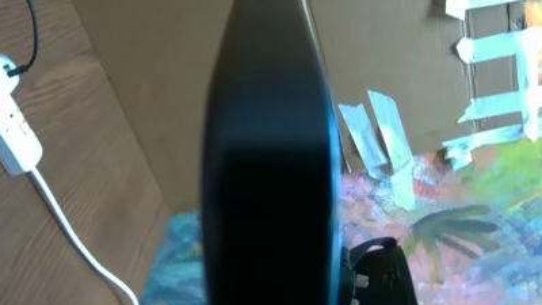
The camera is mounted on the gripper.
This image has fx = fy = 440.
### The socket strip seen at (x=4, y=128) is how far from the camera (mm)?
560 mm.

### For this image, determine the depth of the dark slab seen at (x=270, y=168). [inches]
1.9 in.

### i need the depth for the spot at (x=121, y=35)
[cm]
91.0 cm.

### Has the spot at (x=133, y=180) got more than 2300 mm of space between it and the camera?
No.

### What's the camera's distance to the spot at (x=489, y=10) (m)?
0.881 m.

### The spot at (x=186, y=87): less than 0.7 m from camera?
No.

